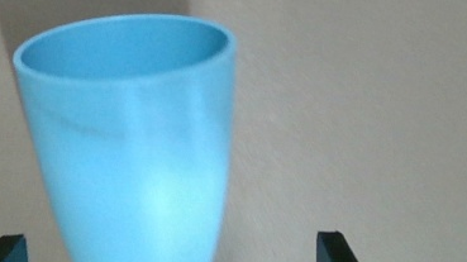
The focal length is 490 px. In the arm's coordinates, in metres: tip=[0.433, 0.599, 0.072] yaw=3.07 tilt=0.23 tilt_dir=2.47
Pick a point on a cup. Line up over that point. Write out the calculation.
Cup: pixel (128, 95)
Where the gripper would land: (173, 241)
Offset right in the picture: about -0.012 m
Offset up in the picture: about 0.055 m
Picture right, in the arm's axes = (cos(yaw), sin(yaw)) = (cos(3.07), sin(3.07)) = (-0.997, 0.072)
Picture up, in the arm's axes = (-sin(yaw), cos(yaw)) = (-0.072, -0.997)
Move = offset right * picture right + offset up * picture up = -0.012 * (-0.997, 0.072) + 0.055 * (-0.072, -0.997) = (0.008, -0.056) m
Goal = tip + move = (0.433, 0.599) + (0.008, -0.056) = (0.441, 0.543) m
Distance to move = sqrt(0.008^2 + (-0.056)^2) = 0.057 m
Lined up already (within 0.02 m)? 0.057 >= 0.02, so no
